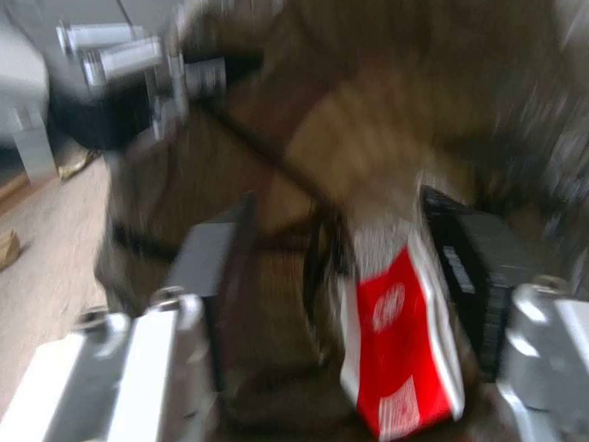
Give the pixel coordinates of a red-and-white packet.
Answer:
[398, 345]

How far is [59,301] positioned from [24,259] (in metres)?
0.372

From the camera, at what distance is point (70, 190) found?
1.474m

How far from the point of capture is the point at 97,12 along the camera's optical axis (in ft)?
5.463

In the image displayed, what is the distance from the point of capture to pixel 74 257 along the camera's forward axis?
1.147 m

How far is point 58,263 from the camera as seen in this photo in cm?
115.7

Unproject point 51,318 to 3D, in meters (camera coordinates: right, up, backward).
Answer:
(-0.635, -0.192, -0.984)

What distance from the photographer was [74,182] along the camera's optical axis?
150.3cm

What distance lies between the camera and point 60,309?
0.994 metres

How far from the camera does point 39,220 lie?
1.406 meters

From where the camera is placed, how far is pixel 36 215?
1434 millimetres

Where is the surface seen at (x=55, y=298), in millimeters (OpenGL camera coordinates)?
(-664, -162, -1045)
